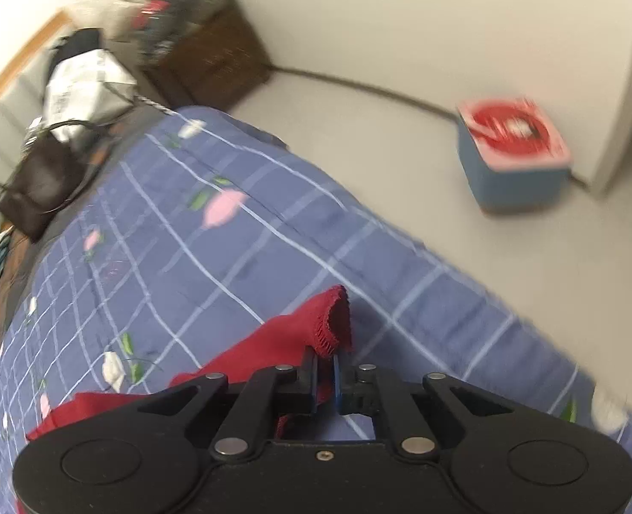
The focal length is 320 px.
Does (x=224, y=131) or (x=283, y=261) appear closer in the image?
(x=283, y=261)

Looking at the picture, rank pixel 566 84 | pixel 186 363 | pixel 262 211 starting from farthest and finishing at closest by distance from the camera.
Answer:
pixel 566 84, pixel 262 211, pixel 186 363

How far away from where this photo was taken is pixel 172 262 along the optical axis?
311mm

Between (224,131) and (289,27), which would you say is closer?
(224,131)

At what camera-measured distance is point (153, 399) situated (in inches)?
2.71

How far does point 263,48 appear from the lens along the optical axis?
4.971 feet

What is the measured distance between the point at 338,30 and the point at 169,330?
1280 millimetres

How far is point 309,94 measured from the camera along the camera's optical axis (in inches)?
54.08

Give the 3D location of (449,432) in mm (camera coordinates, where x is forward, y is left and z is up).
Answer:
(63, -32, -41)

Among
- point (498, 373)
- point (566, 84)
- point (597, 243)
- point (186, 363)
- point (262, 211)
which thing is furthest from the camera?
point (597, 243)

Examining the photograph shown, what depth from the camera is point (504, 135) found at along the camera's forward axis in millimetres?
629

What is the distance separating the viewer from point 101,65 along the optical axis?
0.786 metres

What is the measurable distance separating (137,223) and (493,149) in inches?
28.09

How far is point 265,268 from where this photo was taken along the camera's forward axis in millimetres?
262

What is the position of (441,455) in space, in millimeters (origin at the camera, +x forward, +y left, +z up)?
(50, -25, -39)

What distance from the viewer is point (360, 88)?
128.8 cm

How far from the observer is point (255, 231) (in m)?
0.283

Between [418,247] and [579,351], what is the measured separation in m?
0.687

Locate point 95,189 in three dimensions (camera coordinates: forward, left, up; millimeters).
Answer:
(508, 433, 140)

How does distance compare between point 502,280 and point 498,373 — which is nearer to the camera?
point 498,373

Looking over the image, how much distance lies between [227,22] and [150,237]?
4.921 feet

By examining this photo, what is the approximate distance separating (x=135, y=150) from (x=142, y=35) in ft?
3.573

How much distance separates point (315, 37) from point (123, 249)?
4.232 ft
